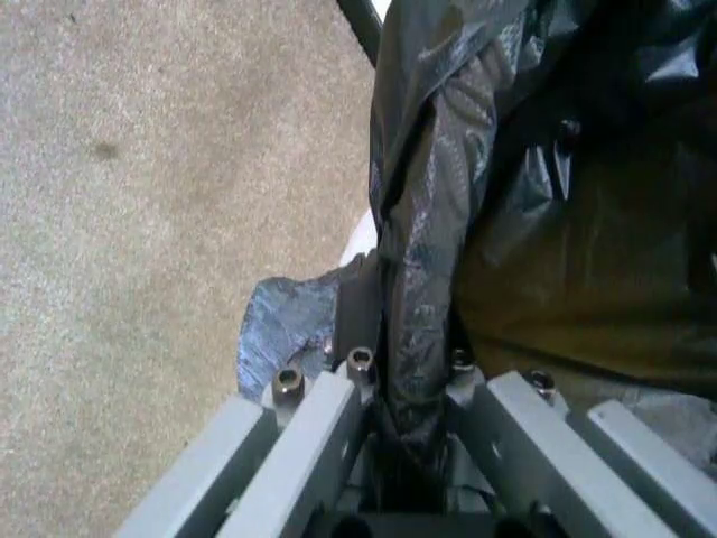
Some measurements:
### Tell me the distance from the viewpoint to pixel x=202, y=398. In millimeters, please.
470 mm

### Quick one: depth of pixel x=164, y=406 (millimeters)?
438 mm

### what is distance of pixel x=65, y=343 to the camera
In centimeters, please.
36.3 cm

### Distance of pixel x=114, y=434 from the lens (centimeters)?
40.5 cm

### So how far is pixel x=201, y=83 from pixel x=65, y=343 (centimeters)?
25.1 cm

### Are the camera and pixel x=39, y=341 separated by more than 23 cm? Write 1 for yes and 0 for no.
1

